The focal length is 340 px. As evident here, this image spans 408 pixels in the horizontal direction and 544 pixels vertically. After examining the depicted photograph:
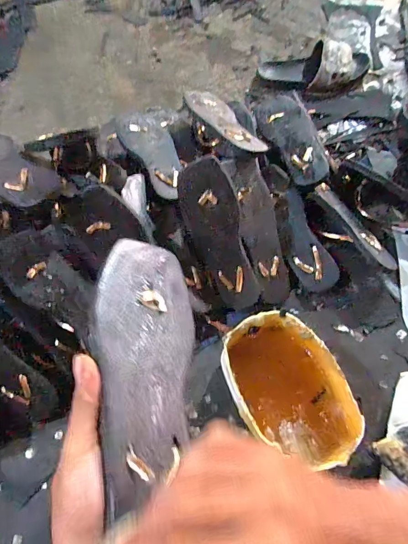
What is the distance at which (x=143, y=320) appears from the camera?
294mm

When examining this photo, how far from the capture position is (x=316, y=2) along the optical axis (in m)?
0.956

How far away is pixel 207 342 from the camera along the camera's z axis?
549mm

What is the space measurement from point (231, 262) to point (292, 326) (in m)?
0.140

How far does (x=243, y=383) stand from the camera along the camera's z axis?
0.458 m

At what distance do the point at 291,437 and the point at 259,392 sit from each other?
66mm

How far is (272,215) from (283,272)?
0.318 ft

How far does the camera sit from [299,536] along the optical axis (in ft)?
0.505

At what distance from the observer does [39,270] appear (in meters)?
0.476

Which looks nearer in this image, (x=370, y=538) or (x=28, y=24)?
(x=370, y=538)

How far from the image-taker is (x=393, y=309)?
1.805 feet

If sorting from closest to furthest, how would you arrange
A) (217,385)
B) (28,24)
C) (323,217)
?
(217,385)
(323,217)
(28,24)

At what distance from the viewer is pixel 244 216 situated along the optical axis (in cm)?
53.1

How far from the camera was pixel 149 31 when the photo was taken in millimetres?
907

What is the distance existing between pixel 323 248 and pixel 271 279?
10.2 cm

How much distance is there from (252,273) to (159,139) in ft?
0.956

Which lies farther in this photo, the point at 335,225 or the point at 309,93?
the point at 309,93

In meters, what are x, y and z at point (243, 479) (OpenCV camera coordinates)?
(0.020, 0.105, 0.172)

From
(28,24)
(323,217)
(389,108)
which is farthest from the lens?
(28,24)

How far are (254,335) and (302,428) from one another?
0.429ft

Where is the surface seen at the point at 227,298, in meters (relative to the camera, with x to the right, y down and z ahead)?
(0.038, 0.043, 0.546)

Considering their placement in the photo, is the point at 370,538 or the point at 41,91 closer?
the point at 370,538

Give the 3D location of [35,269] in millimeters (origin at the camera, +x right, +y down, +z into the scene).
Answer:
(-234, -3, 473)
